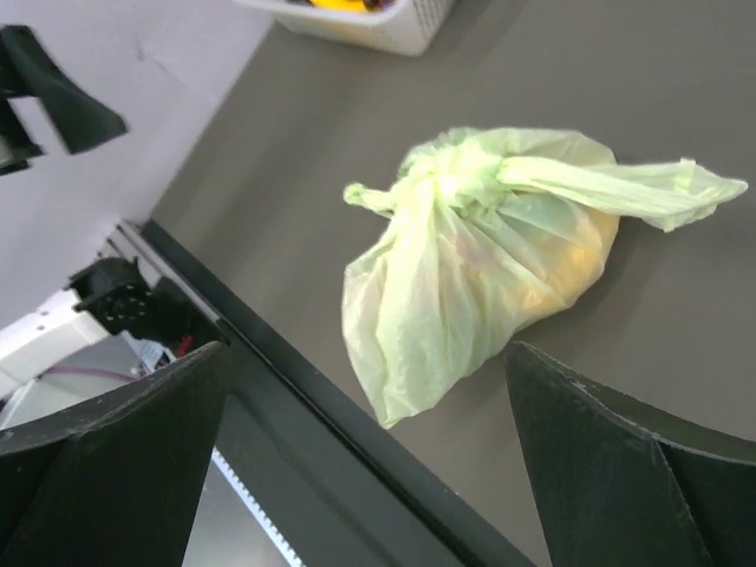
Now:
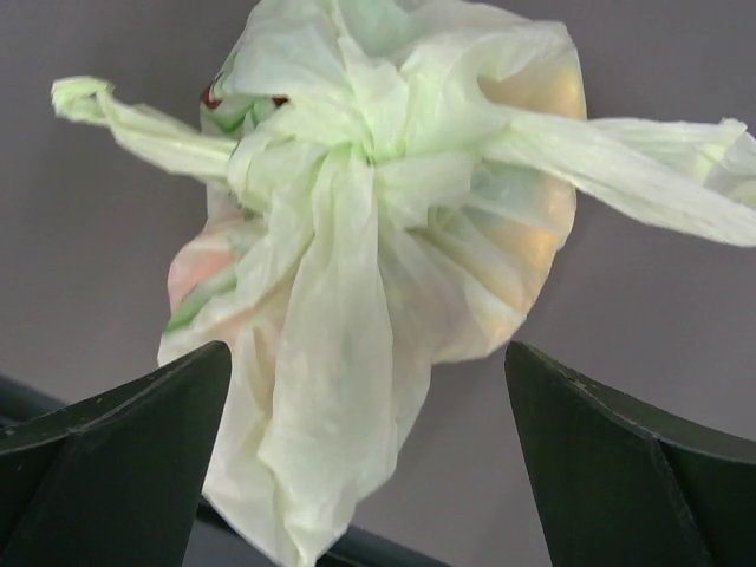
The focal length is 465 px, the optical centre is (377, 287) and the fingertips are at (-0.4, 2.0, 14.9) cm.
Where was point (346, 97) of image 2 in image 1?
[432, 158]
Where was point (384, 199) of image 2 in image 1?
[438, 191]
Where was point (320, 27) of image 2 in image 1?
[435, 140]
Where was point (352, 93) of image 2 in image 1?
[434, 156]
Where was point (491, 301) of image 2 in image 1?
[515, 264]
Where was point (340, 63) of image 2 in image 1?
[435, 148]
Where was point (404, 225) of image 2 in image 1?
[448, 203]
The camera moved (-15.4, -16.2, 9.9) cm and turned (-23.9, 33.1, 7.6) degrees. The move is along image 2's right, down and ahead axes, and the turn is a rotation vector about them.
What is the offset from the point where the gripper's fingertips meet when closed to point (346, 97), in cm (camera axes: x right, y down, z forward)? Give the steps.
In image 1: (432, 158)
Lens distortion: small
Without the rotation = (432, 158) rotated by (23.9, -33.1, -7.6) degrees = (73, -128)
Disparity in x = 73 - 346 = -273 px
Pixels from centre = 73 - 377 = -304 px
Depth = (focal length * move right - pixels from centre * move ahead) / disparity = (465 * (-15.4) - (-304) * 9.9) / (-273) = (-7161 - (-3009.6)) / (-273) = -4151.4 / (-273) = 15.2 cm
Right of the camera = (x - centre x) * depth / focal length = (346 - 377) * 15.2 / 465 = -1.0 cm
Down from the camera = (y - centre y) * depth / focal length = (97 - 287) * 15.2 / 465 = -6.2 cm
Offset = (right, down, depth) - fingertips = (-1.0, -6.2, 15.2) - (-0.4, 2.0, 14.9) = (-0.6, -8.2, 0.3) cm
Between the fingers? no
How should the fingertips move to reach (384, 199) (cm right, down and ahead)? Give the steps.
In image 1: (438, 191)
Lens distortion: small
Without the rotation = (438, 191) rotated by (23.9, -33.1, -7.6) degrees = (95, -69)
Disparity in x = 95 - 384 = -289 px
Pixels from centre = 95 - 377 = -282 px
Depth = (focal length * move right - pixels from centre * move ahead) / disparity = (465 * (-15.4) - (-282) * 9.9) / (-289) = (-7161 - (-2791.8)) / (-289) = -4369.2 / (-289) = 15.1 cm
Right of the camera = (x - centre x) * depth / focal length = (384 - 377) * 15.1 / 465 = 0.2 cm
Down from the camera = (y - centre y) * depth / focal length = (199 - 287) * 15.1 / 465 = -2.9 cm
Offset = (right, down, depth) - fingertips = (0.2, -2.9, 15.1) - (-0.4, 2.0, 14.9) = (0.6, -4.9, 0.2) cm
Between the fingers? no
